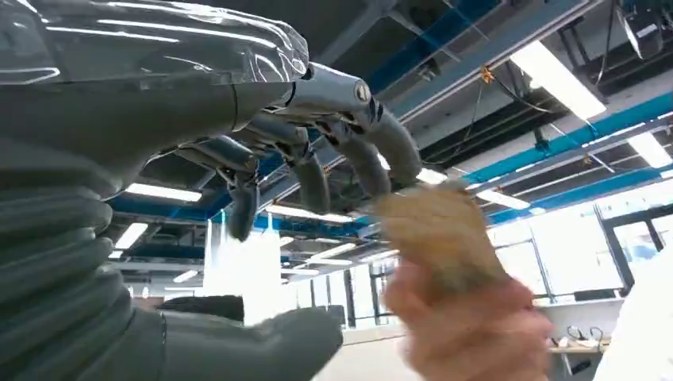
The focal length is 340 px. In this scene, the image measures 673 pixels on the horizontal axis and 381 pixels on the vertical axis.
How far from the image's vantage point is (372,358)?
409 mm

